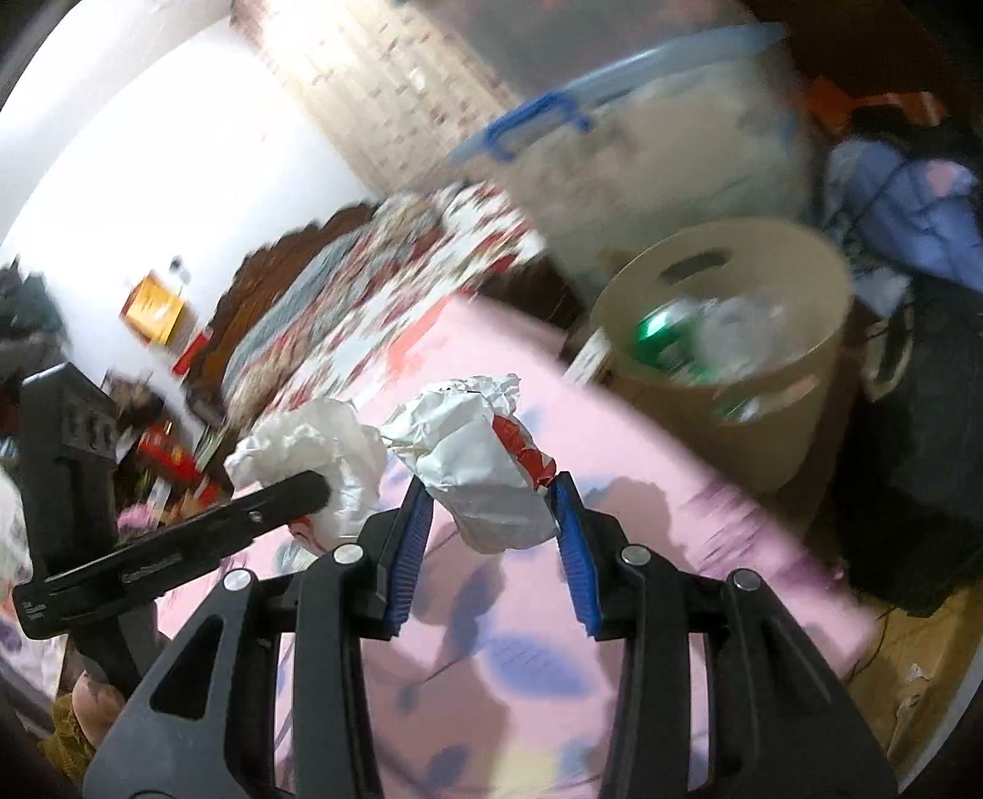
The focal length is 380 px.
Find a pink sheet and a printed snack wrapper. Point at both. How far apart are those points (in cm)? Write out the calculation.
Pink sheet: at (493, 694), depth: about 13.0 cm
Printed snack wrapper: at (459, 436), depth: about 10.7 cm
Gap across the image: about 12.2 cm
Depth gap = 13.0 - 10.7 = 2.3 cm
Total distance = sqrt(gap across the image^2 + depth gap^2) = sqrt(12.2^2 + 2.3^2) = 12.4 cm
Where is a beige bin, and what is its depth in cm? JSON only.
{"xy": [714, 259], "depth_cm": 32.1}
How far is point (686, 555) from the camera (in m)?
0.129
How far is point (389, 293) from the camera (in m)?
1.289
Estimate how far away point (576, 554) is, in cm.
8.3
